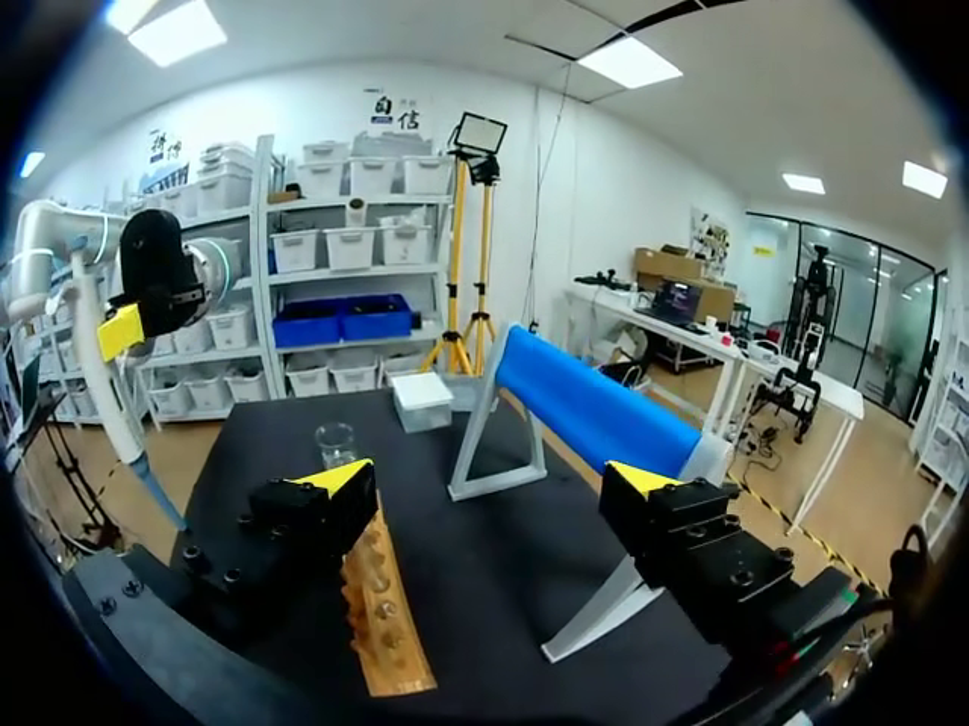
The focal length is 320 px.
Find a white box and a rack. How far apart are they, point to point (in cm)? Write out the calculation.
White box: at (421, 400), depth ~ 60.9 cm
Rack: at (386, 610), depth ~ 20.1 cm
Difference across the image ~ 14.2 cm
Depth difference = 60.9 - 20.1 = 40.8 cm
Straight-line distance = sqrt(difference across the image**2 + depth difference**2) = sqrt(14.2**2 + 40.8**2) = 43.2 cm
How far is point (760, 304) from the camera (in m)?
3.928
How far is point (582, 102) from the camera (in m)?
2.257
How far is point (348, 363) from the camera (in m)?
2.054
